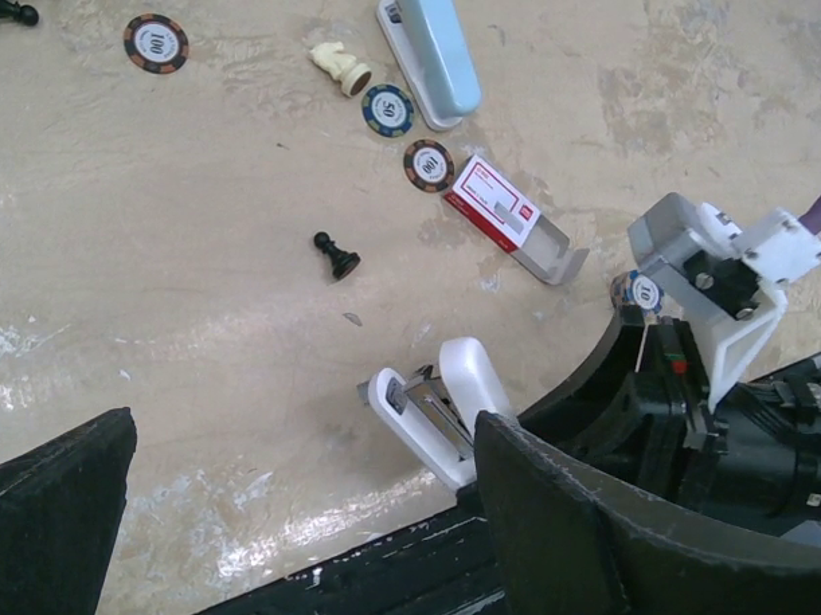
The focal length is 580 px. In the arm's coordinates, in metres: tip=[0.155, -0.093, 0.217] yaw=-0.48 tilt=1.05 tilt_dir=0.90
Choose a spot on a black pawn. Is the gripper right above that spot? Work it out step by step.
Black pawn: at (344, 261)
Going straight down, the gripper lands at: (206, 425)
Error right in the picture ≈ 0.081 m
Error up in the picture ≈ 0.103 m
Picture right, in the arm's axes = (cos(yaw), sin(yaw)) = (cos(-0.48), sin(-0.48)) = (0.887, -0.462)
Picture up, in the arm's axes = (-sin(yaw), cos(yaw)) = (0.462, 0.887)
Move = error right × picture right + error up × picture up = 0.081 × (0.887, -0.462) + 0.103 × (0.462, 0.887) = (0.119, 0.054) m
Target = tip + move = (0.155, -0.093) + (0.119, 0.054) = (0.274, -0.039) m
Length of the move = √(0.119² + 0.054²) = 0.131 m
Lined up (within 0.02 m)? 0.131 ≥ 0.02, so no
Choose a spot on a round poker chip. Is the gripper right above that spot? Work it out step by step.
Round poker chip: at (153, 34)
Going straight down, the gripper lands at: (206, 425)
Error right in the picture ≈ -0.045 m
Error up in the picture ≈ 0.244 m
Picture right, in the arm's axes = (cos(yaw), sin(yaw)) = (cos(-0.48), sin(-0.48)) = (0.887, -0.462)
Picture up, in the arm's axes = (-sin(yaw), cos(yaw)) = (0.462, 0.887)
Move = error right × picture right + error up × picture up = -0.045 × (0.887, -0.462) + 0.244 × (0.462, 0.887) = (0.073, 0.237) m
Target = tip + move = (0.155, -0.093) + (0.073, 0.237) = (0.228, 0.144) m
Length of the move = √(0.073² + 0.237²) = 0.248 m
Lined up (within 0.02 m)? 0.248 ≥ 0.02, so no
